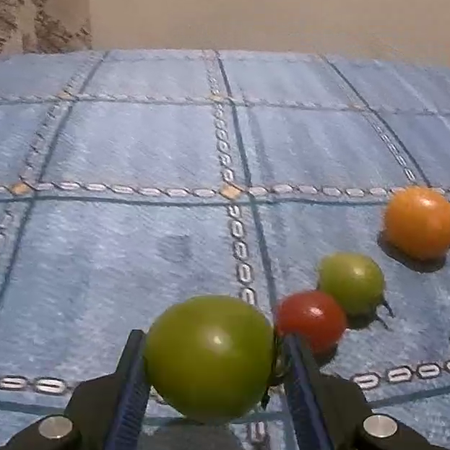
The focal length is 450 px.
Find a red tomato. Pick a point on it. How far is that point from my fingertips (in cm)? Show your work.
Where the fingertips would meet: at (213, 349), depth ≈ 13.1 cm
Red tomato: at (313, 315), depth ≈ 16.9 cm
Ahead = object depth - fingertip depth = 16.9 - 13.1 = 3.8 cm
Right of the fingertips ≈ 3.9 cm
Down from the fingertips ≈ -0.3 cm
Straight-line distance = sqrt(ahead^2 + right^2 + down^2) = sqrt(3.8^2 + 3.9^2 + (-0.3)^2) = 5.5 cm
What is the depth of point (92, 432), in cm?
7.6
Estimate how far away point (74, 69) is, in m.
0.413
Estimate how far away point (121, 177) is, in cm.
26.7
